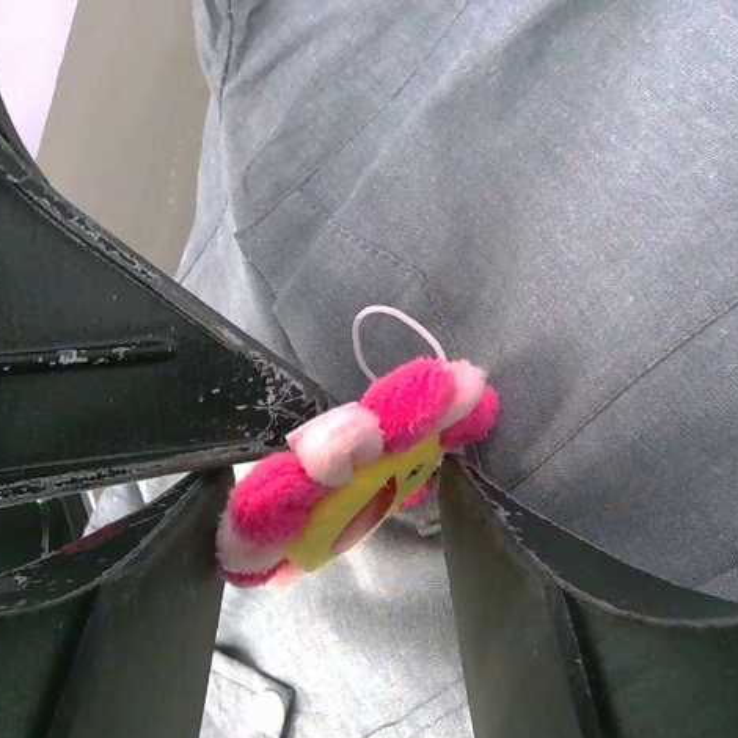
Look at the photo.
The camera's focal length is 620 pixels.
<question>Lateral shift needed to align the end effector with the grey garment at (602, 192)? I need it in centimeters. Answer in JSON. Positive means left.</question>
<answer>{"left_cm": -5.5}</answer>
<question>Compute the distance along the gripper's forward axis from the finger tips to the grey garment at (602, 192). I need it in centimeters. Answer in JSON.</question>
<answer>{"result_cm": 3.1}</answer>
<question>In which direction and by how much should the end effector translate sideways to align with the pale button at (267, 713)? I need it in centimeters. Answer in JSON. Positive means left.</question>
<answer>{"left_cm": 2.3}</answer>
